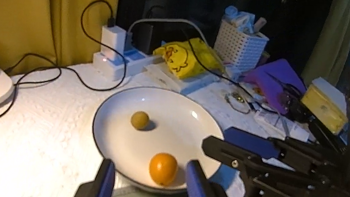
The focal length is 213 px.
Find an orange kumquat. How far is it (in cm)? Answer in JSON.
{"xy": [163, 168], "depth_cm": 22.5}
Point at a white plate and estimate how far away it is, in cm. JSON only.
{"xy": [181, 110], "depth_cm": 33.4}
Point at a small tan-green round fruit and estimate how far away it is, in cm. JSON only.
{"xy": [139, 120], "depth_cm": 29.1}
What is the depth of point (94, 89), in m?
0.35
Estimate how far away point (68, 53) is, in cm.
37.8
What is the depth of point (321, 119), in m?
0.35
